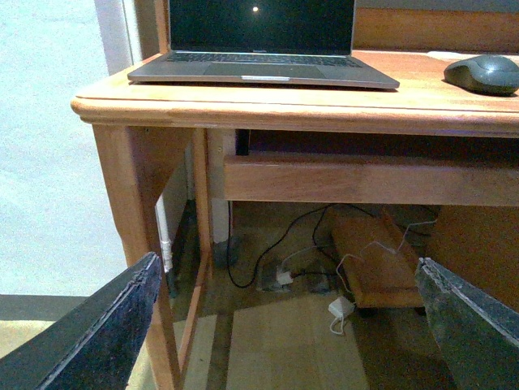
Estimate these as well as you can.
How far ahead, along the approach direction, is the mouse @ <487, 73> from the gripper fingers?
0.292 m
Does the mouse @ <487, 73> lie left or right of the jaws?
right
